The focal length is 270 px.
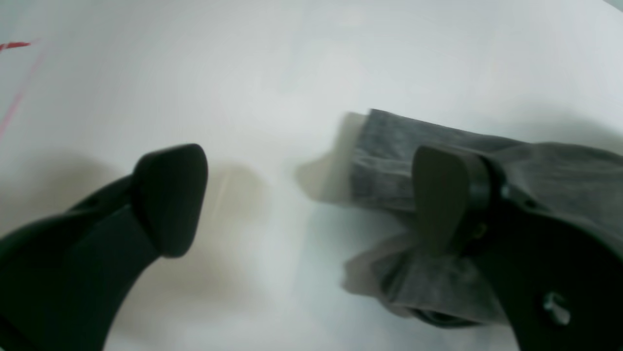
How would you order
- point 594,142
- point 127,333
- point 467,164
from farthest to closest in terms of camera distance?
point 594,142 → point 127,333 → point 467,164

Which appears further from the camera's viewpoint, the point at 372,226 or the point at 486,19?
the point at 486,19

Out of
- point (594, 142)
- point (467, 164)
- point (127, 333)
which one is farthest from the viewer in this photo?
point (594, 142)

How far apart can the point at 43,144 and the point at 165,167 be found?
0.728ft

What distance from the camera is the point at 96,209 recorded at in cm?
6.1

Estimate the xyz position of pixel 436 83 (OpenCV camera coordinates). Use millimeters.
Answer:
(111, -88, 243)

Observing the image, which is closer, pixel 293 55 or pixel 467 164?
pixel 467 164

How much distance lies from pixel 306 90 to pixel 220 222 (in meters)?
0.133

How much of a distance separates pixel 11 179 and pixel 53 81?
0.313 ft

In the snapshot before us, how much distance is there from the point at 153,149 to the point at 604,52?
1.448ft

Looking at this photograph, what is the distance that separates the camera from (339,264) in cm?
17.9

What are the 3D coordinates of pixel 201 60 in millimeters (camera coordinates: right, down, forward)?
(-108, -110, 246)

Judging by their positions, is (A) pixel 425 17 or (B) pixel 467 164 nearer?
(B) pixel 467 164

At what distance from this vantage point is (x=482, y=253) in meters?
0.073

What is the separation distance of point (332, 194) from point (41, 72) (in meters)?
0.289

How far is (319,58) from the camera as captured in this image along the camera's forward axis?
0.251 metres

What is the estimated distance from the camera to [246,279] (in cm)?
17.3

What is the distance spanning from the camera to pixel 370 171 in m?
0.189

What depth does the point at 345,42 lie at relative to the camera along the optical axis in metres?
0.260

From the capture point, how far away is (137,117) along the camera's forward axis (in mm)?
220

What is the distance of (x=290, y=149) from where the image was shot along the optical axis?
212 mm

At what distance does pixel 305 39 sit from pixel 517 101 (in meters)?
0.205

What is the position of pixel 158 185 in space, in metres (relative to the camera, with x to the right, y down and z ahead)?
(-0.044, 0.002, 0.073)
